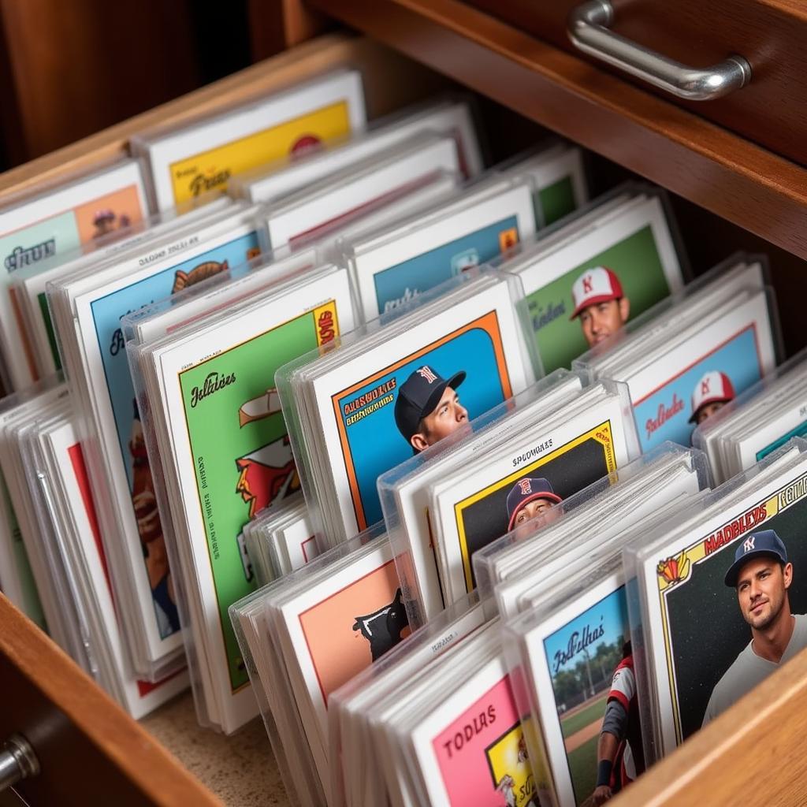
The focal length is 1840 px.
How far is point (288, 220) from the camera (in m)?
0.434
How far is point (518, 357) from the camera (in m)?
0.423
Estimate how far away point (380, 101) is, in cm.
49.1
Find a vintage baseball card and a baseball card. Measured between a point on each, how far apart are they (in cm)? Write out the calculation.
Vintage baseball card: pixel (236, 444), depth ≈ 41.0 cm
Baseball card: pixel (122, 403), depth ≈ 41.4 cm
Offset across the image ≈ 2.8 cm
Depth offset = 41.4 − 41.0 = 0.4 cm
Distance = √(offset across the image² + depth offset²) = √(2.8² + 0.4²) = 2.8 cm
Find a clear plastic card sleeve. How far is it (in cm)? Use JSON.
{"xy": [355, 337], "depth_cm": 40.6}
